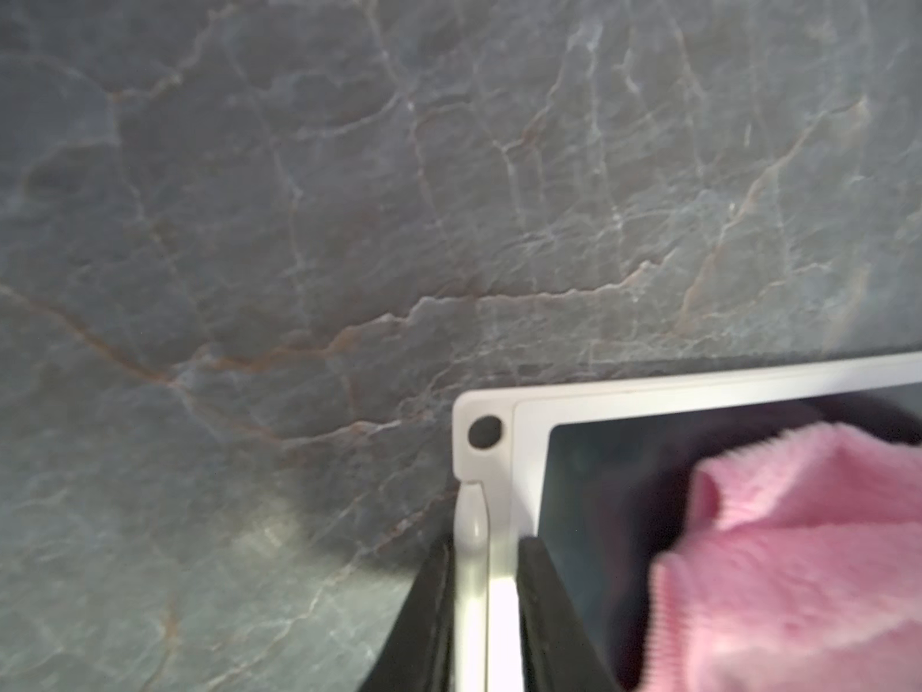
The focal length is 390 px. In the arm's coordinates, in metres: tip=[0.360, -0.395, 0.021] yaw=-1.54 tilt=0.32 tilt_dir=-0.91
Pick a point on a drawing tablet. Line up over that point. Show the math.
Drawing tablet: pixel (526, 473)
Spot straight below the gripper: (473, 560)
Gap right in the image ≈ 0.013 m
Gap up in the image ≈ 0.023 m
Image right, in the arm's axes = (cos(yaw), sin(yaw)) = (cos(-1.54), sin(-1.54)) = (0.031, -1.000)
Image up, in the arm's axes = (-sin(yaw), cos(yaw)) = (1.000, 0.031)
Move = gap right × image right + gap up × image up = 0.013 × (0.031, -1.000) + 0.023 × (1.000, 0.031) = (0.023, -0.012) m
New position = tip + move = (0.360, -0.395) + (0.023, -0.012) = (0.383, -0.407) m
Distance to move = √(0.023² + (-0.012)²) = 0.026 m
Lined up to begin with (within 0.02 m)? 0.026 ≥ 0.02, so no
